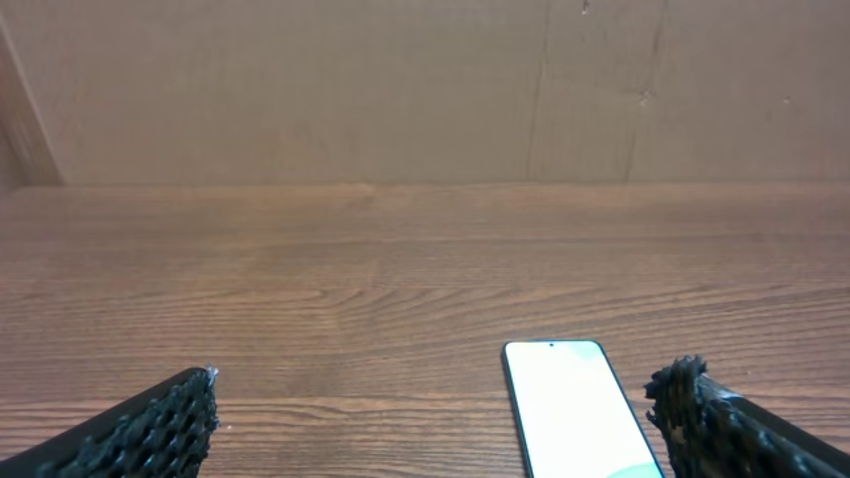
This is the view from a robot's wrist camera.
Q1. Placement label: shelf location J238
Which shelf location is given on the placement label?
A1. Shelf location J238

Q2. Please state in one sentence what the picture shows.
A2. The picture shows a phone with a lit screen lying on a wooden surface between two dark gripper fingers, with a plain brown panel behind.

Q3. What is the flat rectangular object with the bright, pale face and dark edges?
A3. It appears to be a smartphone with its screen lit.

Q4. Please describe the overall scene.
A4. A smartphone with a bright, pale screen lies on a brown wood-grain surface, to the right of centre. Two dark, textured gripper fingers reach in from the lower left and lower right corners. A plain brownish panel with a few creases and marks stands behind the surface.

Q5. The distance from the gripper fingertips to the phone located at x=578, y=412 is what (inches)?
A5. about 8.7 in

